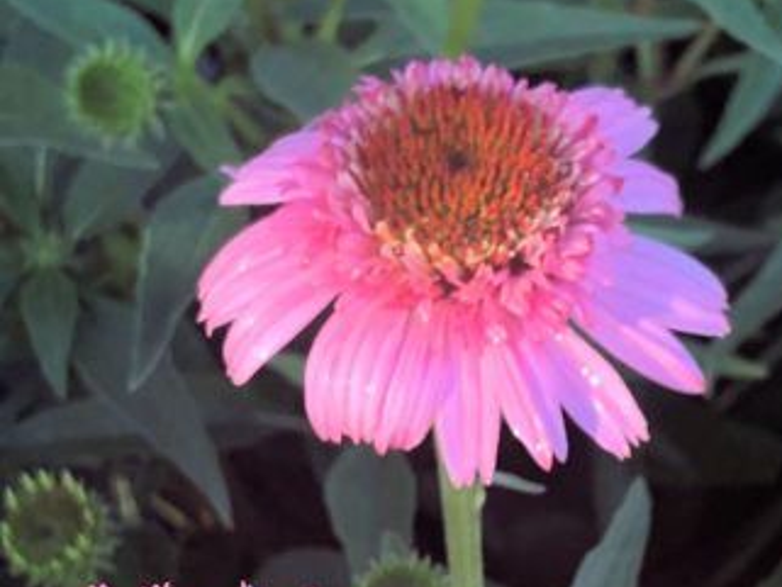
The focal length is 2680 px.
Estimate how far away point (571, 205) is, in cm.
39.1
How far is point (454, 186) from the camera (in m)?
0.382
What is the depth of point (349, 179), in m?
0.384
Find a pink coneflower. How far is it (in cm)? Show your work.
Pixel: (464, 269)
Endpoints: (225, 249), (722, 288)
Span in pixels = sqrt((722 - 225)**2 + (288 - 249)**2) = 499 px
Physical span ~ 7.1 cm
Depth = focal length * physical span / span in pixels = 2680 * 7.1 / 499 = 38.1 cm
